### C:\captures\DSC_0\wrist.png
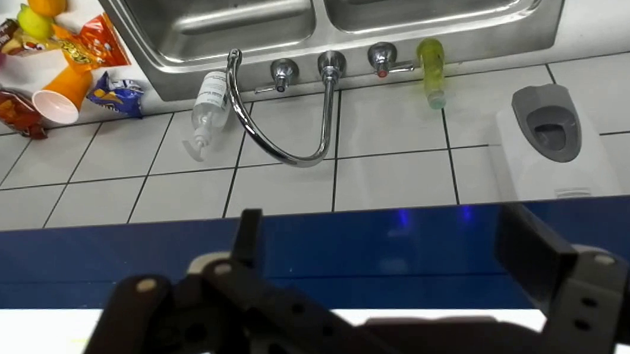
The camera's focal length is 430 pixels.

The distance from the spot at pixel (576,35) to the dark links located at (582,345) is nine hundred four millimetres.
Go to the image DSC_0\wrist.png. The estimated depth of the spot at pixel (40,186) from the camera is nine hundred fifty-eight millimetres.
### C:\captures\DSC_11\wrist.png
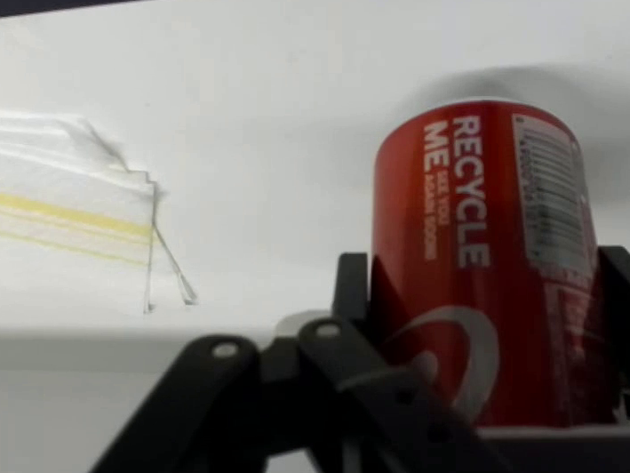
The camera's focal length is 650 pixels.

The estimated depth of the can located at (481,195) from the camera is one hundred forty-two millimetres.
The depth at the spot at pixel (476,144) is one hundred forty-eight millimetres.
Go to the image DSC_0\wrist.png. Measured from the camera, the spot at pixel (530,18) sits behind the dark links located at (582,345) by seven hundred twelve millimetres.
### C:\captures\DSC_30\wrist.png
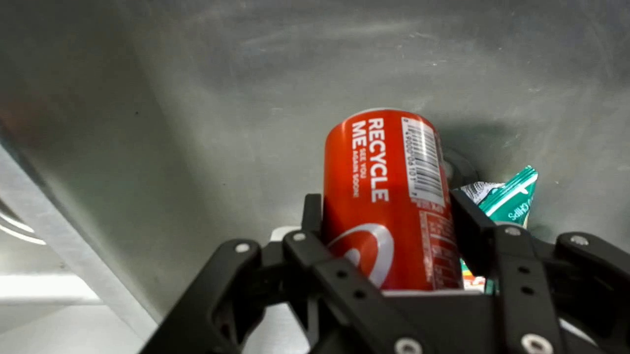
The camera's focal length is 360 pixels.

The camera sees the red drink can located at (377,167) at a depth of one hundred forty-three millimetres.
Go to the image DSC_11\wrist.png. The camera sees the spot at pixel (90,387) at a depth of four hundred ninety-five millimetres.
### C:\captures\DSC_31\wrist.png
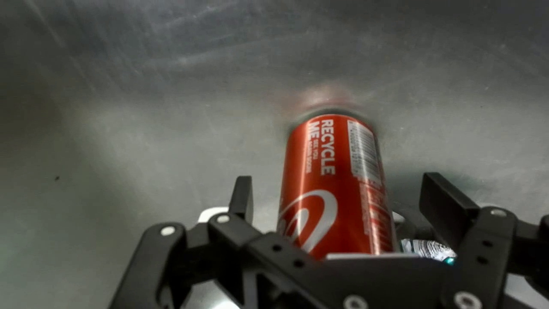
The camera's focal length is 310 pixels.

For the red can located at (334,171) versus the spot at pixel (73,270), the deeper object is the spot at pixel (73,270).
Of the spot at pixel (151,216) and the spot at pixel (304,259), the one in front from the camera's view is the spot at pixel (304,259).
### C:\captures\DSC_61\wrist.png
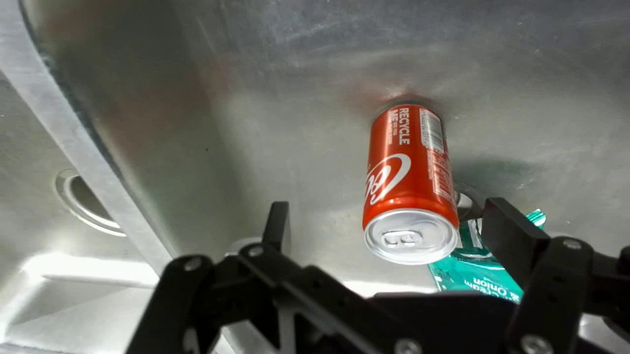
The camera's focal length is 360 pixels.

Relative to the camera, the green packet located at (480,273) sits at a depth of three hundred eight millimetres.
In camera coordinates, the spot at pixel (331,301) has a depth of eighty-four millimetres.
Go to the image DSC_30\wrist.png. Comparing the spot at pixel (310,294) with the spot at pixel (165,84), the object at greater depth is the spot at pixel (165,84).
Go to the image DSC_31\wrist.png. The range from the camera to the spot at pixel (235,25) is one hundred fifty-one millimetres.
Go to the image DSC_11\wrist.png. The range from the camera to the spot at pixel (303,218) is two hundred sixty-six millimetres.
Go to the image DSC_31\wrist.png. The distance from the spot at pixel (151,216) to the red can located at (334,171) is one hundred sixty millimetres.
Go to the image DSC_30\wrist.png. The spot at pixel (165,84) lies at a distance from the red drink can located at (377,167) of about one hundred fifty-seven millimetres.
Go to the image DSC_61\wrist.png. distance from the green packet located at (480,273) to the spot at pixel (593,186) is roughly one hundred thirteen millimetres
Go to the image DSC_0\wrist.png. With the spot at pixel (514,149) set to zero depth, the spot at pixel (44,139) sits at four hundred fifty millimetres.
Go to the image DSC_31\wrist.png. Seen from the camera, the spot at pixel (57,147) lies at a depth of one hundred sixty millimetres.
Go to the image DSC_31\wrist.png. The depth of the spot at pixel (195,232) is one hundred twelve millimetres.
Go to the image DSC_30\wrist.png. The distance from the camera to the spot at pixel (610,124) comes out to two hundred fifty-three millimetres.
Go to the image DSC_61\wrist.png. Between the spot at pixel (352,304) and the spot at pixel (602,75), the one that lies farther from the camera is the spot at pixel (602,75).
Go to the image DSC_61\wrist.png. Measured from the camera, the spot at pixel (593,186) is two hundred eighty-nine millimetres away.
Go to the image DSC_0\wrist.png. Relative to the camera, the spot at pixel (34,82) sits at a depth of nine hundred eighty-seven millimetres.
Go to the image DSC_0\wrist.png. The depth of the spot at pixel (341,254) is two hundred eighty-eight millimetres.
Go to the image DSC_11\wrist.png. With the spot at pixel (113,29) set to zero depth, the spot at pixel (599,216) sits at fifty millimetres.
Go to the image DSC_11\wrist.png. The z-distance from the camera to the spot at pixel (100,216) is two hundred eighty-three millimetres.
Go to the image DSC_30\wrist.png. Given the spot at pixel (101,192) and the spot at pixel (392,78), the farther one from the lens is the spot at pixel (392,78).
